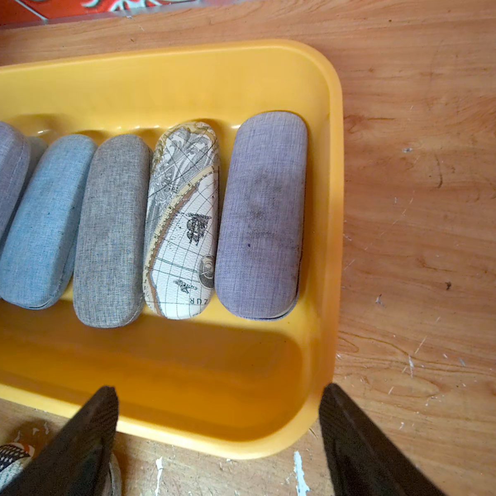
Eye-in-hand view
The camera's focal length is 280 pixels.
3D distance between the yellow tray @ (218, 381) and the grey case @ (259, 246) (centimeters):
10.0
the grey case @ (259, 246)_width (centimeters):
5.9
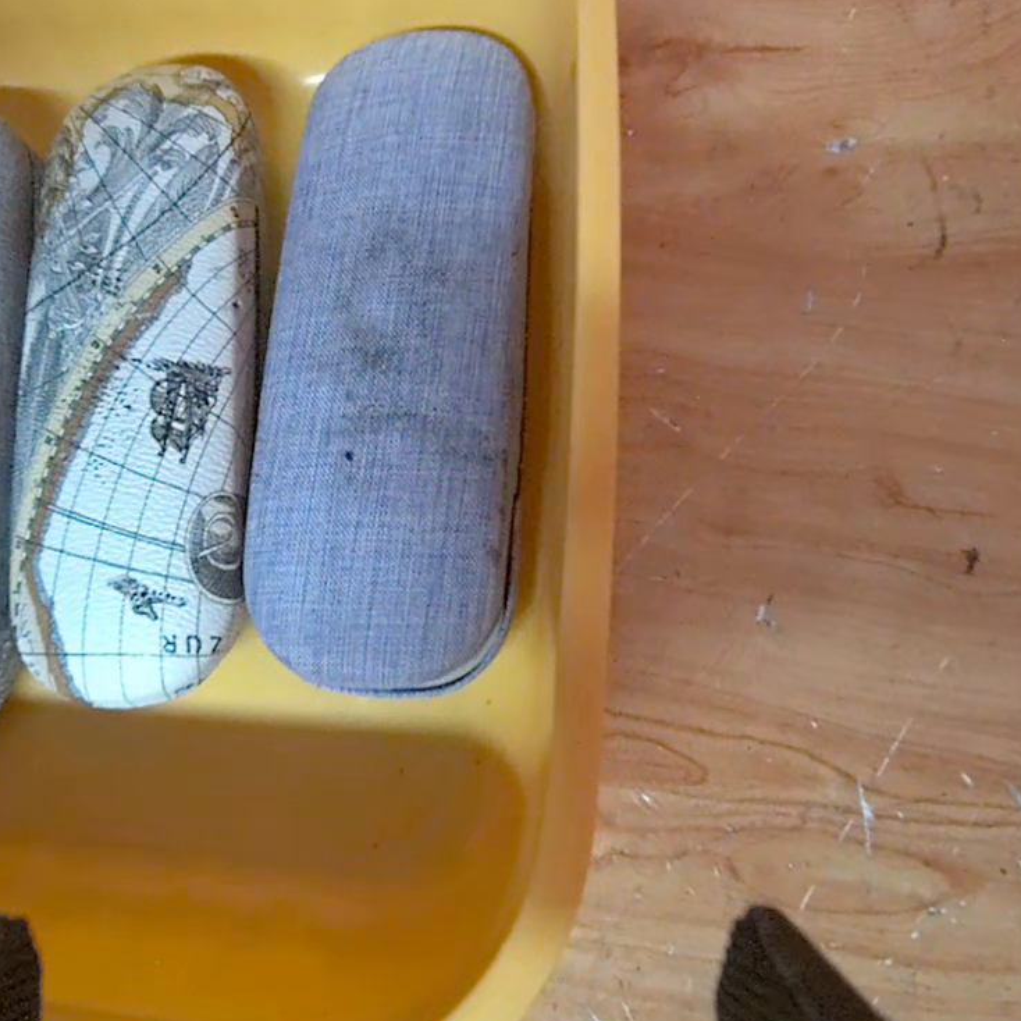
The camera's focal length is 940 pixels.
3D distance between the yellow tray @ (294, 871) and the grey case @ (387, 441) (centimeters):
9.9
